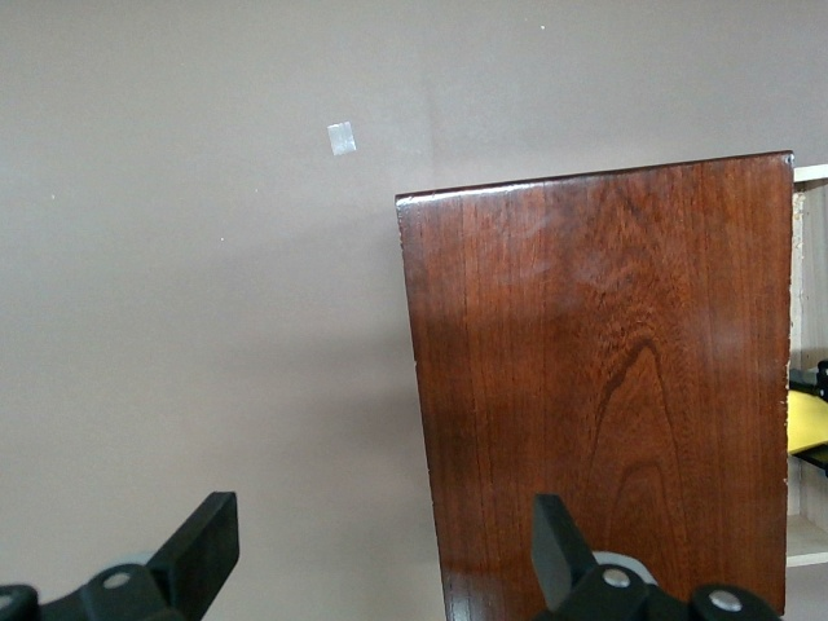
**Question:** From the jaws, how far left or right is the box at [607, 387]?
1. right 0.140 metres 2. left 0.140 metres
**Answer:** 1.

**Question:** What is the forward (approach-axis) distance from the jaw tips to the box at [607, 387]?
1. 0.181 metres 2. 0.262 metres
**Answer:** 1.

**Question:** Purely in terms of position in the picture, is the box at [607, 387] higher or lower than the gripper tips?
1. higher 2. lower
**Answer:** 1.

